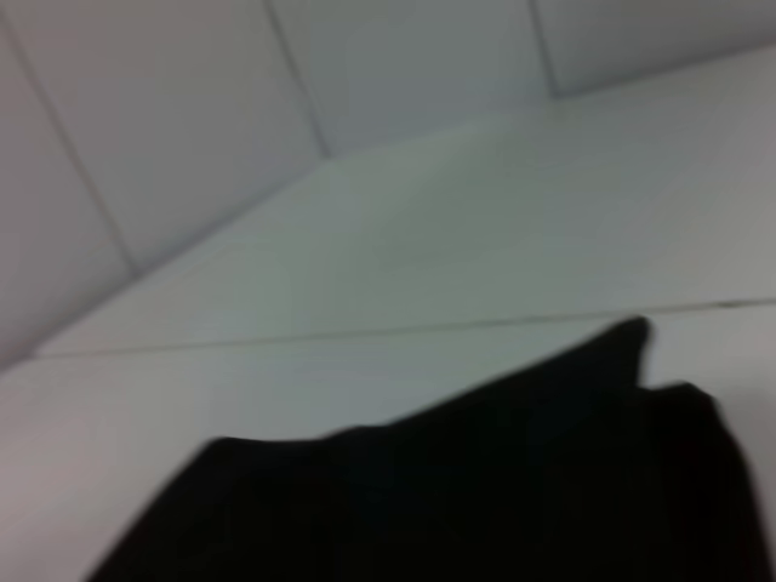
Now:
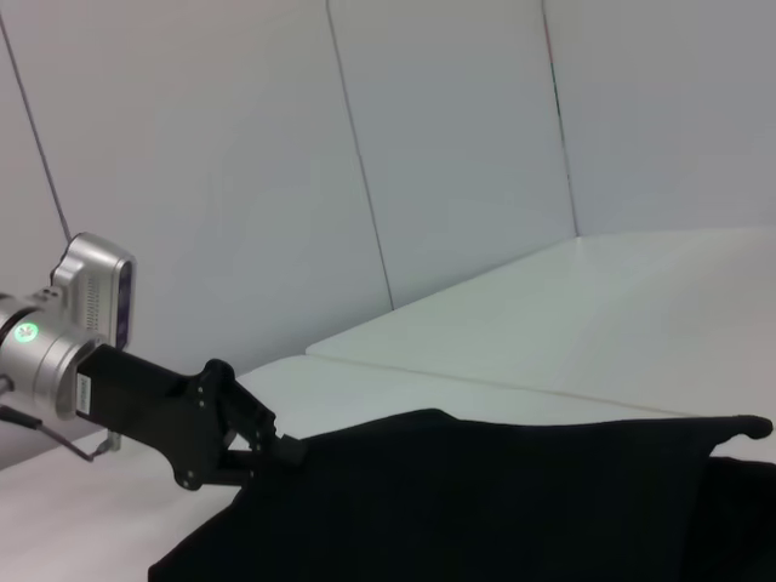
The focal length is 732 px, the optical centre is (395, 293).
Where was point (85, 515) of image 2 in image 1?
out of view
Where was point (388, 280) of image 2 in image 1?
[122, 249]
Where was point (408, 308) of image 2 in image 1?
[152, 275]
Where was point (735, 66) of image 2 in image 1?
out of view
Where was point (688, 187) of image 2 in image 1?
[416, 89]
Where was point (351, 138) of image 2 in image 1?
[29, 94]
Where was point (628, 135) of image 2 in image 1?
[348, 43]
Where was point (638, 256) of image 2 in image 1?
[383, 169]
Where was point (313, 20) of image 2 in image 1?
out of view
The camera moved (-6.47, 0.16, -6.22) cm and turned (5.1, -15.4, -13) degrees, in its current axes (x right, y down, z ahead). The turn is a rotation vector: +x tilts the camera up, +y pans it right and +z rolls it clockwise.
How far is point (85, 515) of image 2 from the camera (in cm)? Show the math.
Same point in image 1: out of view, so can't triangulate
Depth by eye ≈ 58.1 cm
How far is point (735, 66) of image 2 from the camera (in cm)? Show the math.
Same point in image 1: out of view, so can't triangulate
Depth by eye ≈ 98.7 cm
